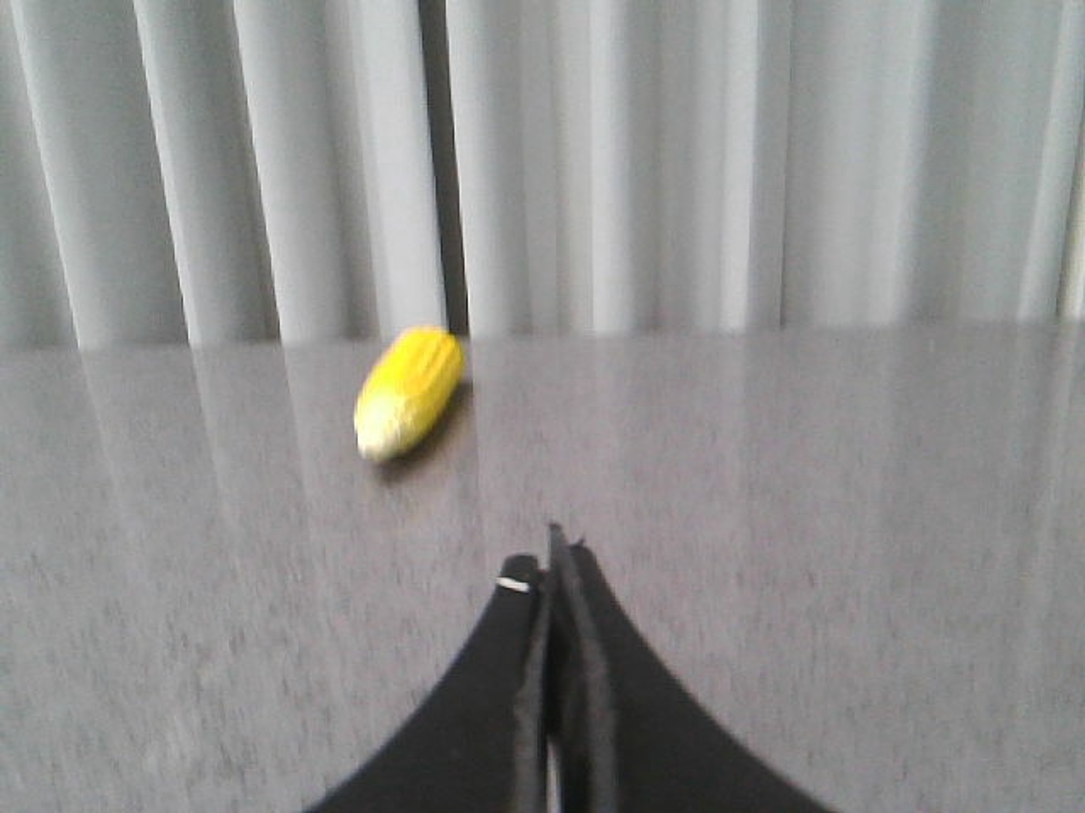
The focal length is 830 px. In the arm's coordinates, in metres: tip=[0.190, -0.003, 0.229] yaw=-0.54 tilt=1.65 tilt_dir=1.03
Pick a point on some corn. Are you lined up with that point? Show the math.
Corn: at (409, 388)
Going straight down, the gripper lands: below the picture
Offset right in the picture ≈ -0.088 m
Offset up in the picture ≈ 0.367 m
Picture right, in the arm's axes = (cos(yaw), sin(yaw)) = (cos(-0.54), sin(-0.54)) = (0.858, -0.514)
Picture up, in the arm's axes = (-sin(yaw), cos(yaw)) = (0.514, 0.858)
Move = offset right × picture right + offset up × picture up = -0.088 × (0.858, -0.514) + 0.367 × (0.514, 0.858) = (0.113, 0.360) m
New position = tip + move = (0.190, -0.003) + (0.113, 0.360) = (0.303, 0.357) m
Length of the move = √(0.113² + 0.360²) = 0.377 m
Lined up (within 0.02 m)? 0.377 ≥ 0.02, so no
